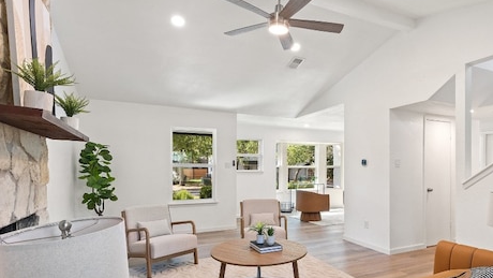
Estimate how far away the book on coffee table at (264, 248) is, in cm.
329.3
